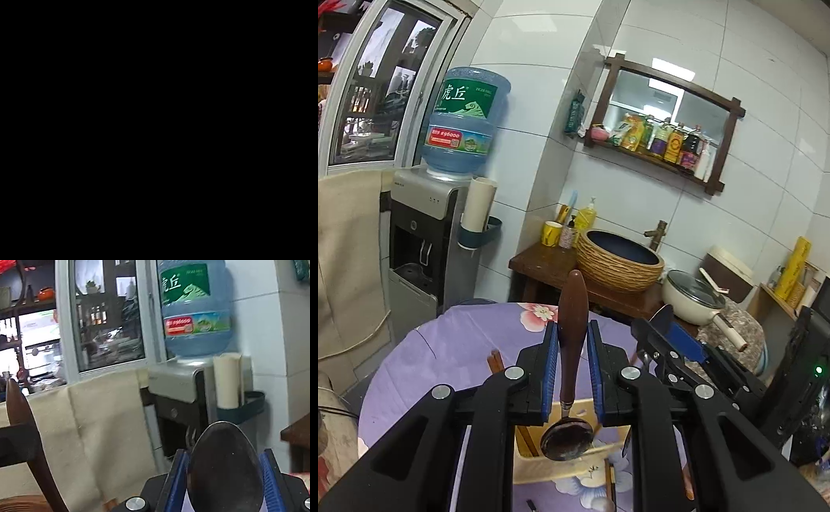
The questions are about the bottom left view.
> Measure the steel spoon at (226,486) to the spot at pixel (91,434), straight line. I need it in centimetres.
95.5
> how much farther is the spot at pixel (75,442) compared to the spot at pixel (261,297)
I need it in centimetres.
15.5
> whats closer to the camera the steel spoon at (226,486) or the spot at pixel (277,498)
spot at pixel (277,498)
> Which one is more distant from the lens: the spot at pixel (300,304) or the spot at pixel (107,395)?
spot at pixel (107,395)
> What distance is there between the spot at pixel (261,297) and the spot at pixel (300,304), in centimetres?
16.3
